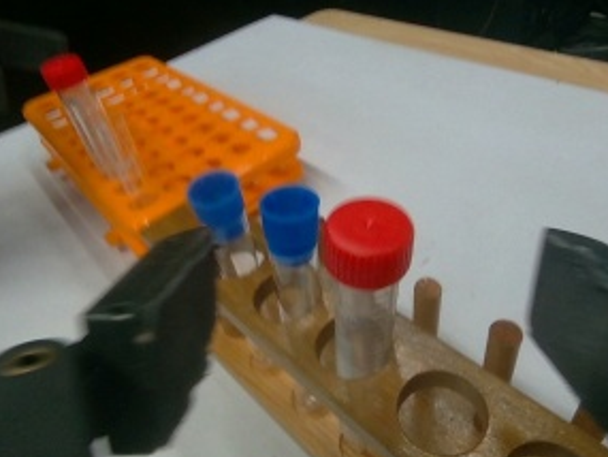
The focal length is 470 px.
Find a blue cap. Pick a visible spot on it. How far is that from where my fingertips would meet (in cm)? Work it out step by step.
Where the fingertips would meet: pixel (364, 259), depth ~ 11.2 cm
Blue cap: pixel (289, 206), depth ~ 12.6 cm
Forward = object depth - fingertip depth = 12.6 - 11.2 = 1.4 cm
Right of the fingertips ~ -1.9 cm
Down from the fingertips ~ -1.4 cm
Distance = sqrt(forward**2 + right**2 + down**2) = sqrt(1.4**2 + (-1.9)**2 + (-1.4)**2) = 2.7 cm
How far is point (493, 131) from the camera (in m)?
0.360
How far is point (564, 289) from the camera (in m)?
0.079
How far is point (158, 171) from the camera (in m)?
0.300
